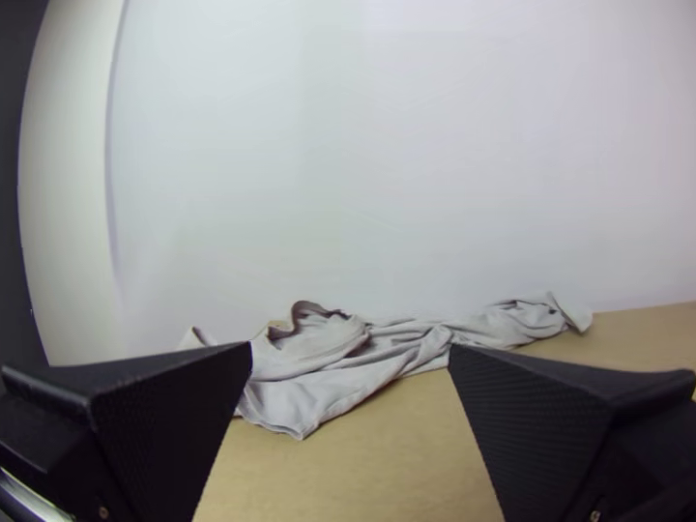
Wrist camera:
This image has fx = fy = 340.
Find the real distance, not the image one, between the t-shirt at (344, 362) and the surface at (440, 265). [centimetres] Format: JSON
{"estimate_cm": 24.6}
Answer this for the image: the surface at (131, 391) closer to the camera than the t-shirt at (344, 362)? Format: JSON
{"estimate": true}
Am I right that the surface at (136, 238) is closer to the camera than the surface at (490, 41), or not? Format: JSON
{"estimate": false}
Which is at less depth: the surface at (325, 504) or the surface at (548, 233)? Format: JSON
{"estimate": "surface at (325, 504)"}
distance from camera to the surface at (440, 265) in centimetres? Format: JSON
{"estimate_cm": 55.5}
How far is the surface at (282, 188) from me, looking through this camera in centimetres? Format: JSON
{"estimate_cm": 56.8}
